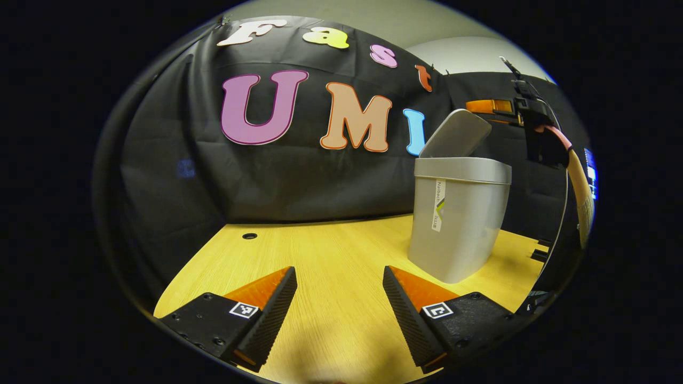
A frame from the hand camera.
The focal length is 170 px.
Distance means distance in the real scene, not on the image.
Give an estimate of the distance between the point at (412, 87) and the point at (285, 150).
70.0 cm
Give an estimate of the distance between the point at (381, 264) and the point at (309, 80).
67.0 cm
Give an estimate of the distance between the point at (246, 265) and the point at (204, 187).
35.8 cm
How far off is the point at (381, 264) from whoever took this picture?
Maybe 37.0 cm.
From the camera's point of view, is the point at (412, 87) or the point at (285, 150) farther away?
I'd go with the point at (412, 87).
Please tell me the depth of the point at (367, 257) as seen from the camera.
Close to 40.7 cm.
